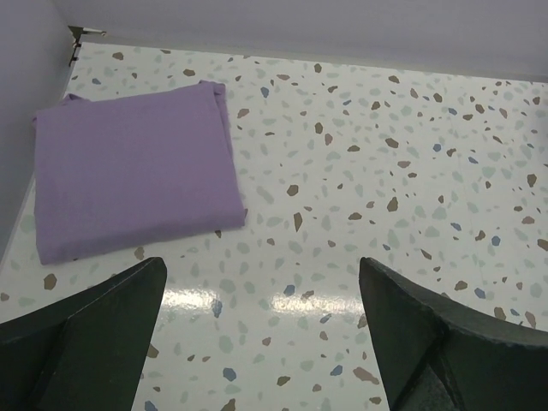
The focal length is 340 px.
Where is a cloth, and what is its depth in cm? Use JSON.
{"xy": [134, 171], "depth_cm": 41.7}
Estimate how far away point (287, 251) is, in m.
0.424
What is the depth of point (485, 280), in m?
0.431
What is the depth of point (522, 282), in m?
0.434
